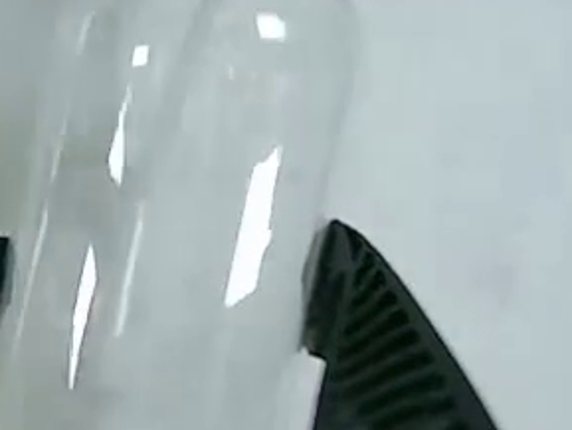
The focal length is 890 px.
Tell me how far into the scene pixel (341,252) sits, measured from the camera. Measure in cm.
12.7 cm
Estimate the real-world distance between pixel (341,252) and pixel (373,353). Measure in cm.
2.2 cm
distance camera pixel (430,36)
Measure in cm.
19.6 cm
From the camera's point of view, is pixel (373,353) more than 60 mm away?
yes
